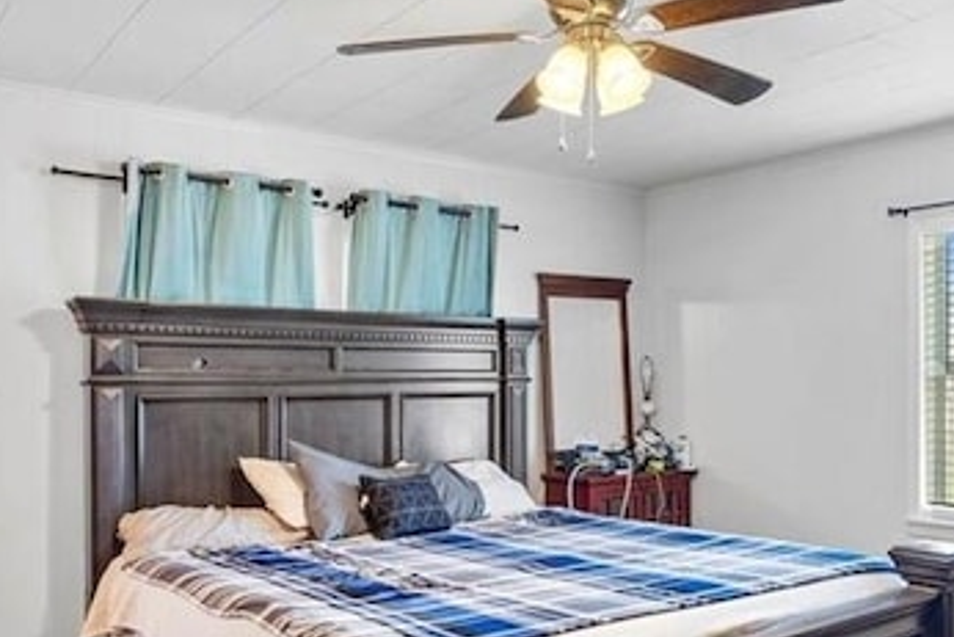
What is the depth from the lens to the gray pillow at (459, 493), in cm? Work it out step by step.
Edges: (442, 461), (471, 522)
Physical span parallel to the image plane ≈ 29.4 cm
Apparent span = √((471 - 442)² + (522 - 461)²) = 68 px
Focal length ≈ 970 px
Depth = focal length × physical span / apparent span = 970 × 29.4 / 68 = 419.4 cm
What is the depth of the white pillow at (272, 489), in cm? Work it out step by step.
Edges: (251, 456), (303, 531)
Physical span parallel to the image plane ≈ 37.0 cm
Apparent span = √((303 - 251)² + (531 - 456)²) = 91 px
Depth = focal length × physical span / apparent span = 970 × 37.0 / 91 = 394.4 cm
